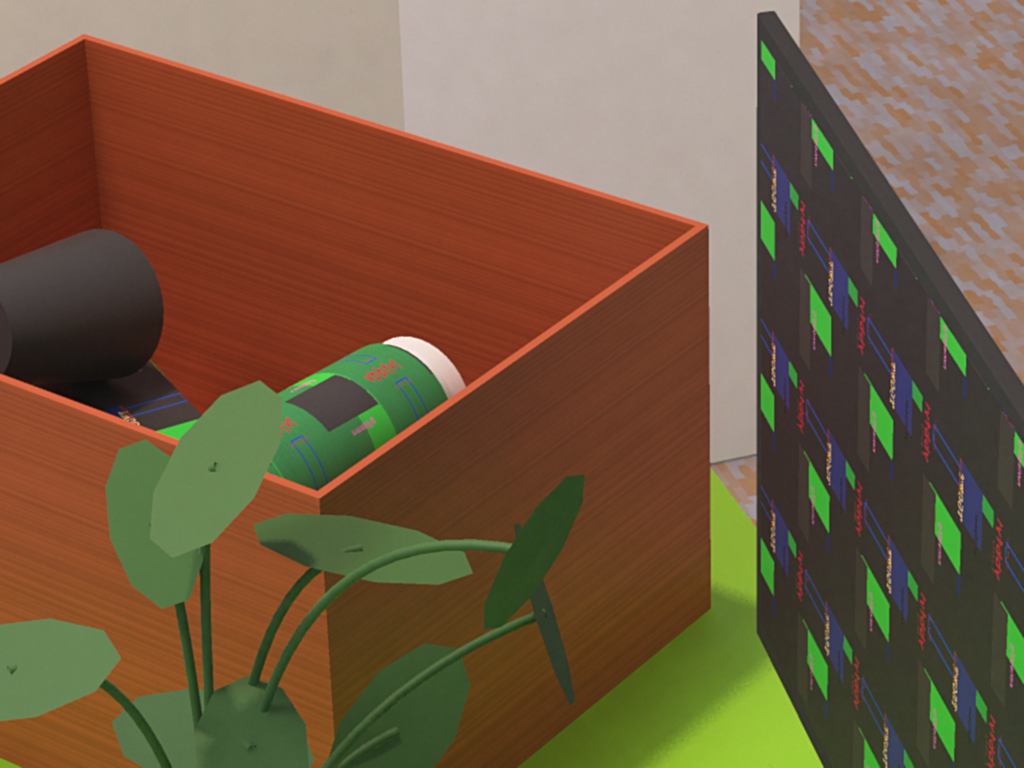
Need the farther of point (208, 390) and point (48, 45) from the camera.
point (48, 45)
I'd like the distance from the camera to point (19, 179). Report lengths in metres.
about 2.13 m
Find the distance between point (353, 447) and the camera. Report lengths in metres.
about 1.89 m
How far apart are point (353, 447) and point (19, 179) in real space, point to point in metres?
about 0.33 m
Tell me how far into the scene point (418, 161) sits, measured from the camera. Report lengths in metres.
about 2.03 m
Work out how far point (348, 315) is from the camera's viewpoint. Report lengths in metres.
about 2.11 m
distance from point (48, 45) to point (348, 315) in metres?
about 0.54 m
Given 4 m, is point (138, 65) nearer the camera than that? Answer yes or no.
yes
